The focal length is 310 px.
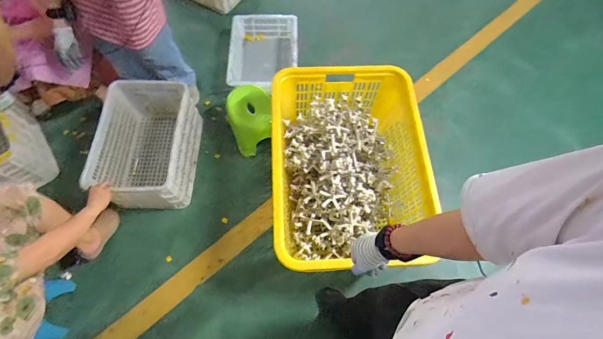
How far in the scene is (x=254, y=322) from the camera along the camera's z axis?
124.6 cm

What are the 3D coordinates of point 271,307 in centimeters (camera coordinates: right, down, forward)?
(-12.3, 55.7, 125.4)

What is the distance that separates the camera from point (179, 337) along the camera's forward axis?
49.57 inches

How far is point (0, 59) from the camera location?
943mm

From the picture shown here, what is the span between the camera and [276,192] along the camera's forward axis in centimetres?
106.9

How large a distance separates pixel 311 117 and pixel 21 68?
1161mm

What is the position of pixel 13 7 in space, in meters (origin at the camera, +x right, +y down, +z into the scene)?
(-1.105, -0.623, 1.194)

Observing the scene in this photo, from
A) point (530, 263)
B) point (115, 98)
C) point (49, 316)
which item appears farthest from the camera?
point (115, 98)

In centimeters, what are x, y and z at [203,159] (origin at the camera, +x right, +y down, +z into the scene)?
(-48.1, -4.9, 152.3)

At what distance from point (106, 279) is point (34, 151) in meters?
0.64

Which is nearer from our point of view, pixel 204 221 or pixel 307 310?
pixel 307 310

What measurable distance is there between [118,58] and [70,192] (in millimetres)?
727

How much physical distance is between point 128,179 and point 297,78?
90.7cm

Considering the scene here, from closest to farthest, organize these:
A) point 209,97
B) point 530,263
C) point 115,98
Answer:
point 530,263 → point 115,98 → point 209,97

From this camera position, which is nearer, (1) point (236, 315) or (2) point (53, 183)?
(1) point (236, 315)

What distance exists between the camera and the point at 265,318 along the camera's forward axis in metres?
1.24

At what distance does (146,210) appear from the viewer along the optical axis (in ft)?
4.61

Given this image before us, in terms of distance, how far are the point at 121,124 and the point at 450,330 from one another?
1.54 meters

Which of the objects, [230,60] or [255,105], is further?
[230,60]

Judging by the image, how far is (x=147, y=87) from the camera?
1422 mm

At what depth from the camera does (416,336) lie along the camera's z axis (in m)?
0.35

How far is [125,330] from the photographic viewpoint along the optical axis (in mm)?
1298

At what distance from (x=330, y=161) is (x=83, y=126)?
1264mm
